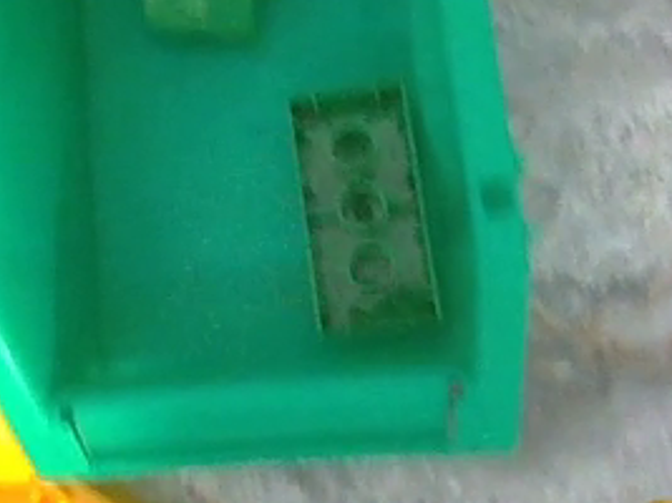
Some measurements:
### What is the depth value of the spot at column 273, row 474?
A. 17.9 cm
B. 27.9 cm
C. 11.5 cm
B

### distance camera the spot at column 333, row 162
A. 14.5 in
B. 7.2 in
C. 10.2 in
C

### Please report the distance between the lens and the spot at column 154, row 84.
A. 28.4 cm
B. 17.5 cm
A

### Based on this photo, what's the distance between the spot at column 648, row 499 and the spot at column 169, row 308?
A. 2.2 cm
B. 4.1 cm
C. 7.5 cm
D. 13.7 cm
D

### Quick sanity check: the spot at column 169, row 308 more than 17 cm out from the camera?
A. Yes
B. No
A

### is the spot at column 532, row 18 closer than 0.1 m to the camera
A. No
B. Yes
A

